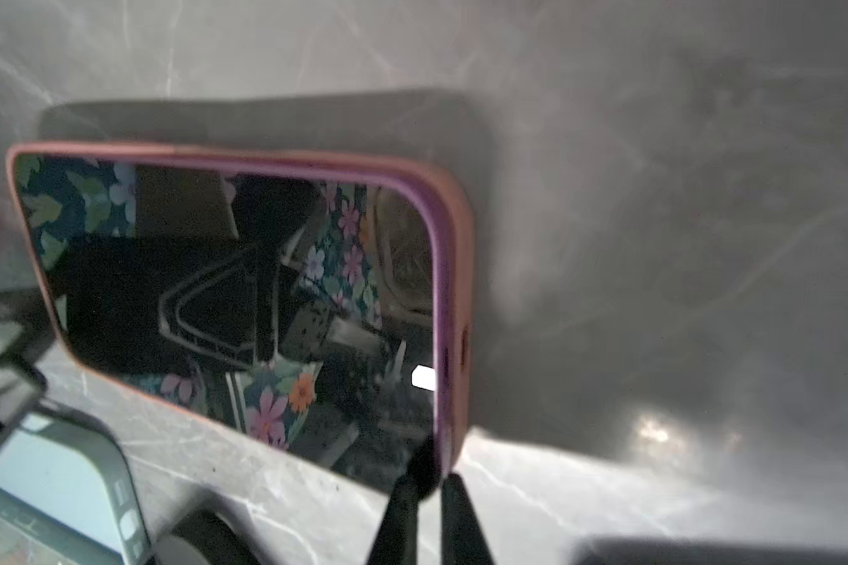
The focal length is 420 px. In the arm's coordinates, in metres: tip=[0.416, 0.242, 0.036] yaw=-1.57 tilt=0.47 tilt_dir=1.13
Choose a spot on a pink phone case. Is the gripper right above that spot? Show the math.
Pink phone case: pixel (425, 182)
Going straight down, the gripper lands at: (425, 482)
Gap right in the image ≈ -0.002 m
Gap up in the image ≈ 0.064 m
Image right, in the arm's axes = (cos(yaw), sin(yaw)) = (cos(-1.57), sin(-1.57)) = (0.001, -1.000)
Image up, in the arm's axes = (-sin(yaw), cos(yaw)) = (1.000, 0.001)
Move = gap right · image right + gap up · image up = -0.002 · (0.001, -1.000) + 0.064 · (1.000, 0.001) = (0.064, 0.002) m
New position = tip + move = (0.416, 0.242) + (0.064, 0.002) = (0.480, 0.244) m
Distance to move = √(0.064² + 0.002²) = 0.064 m
Lined up (within 0.02 m)? 0.064 ≥ 0.02, so no
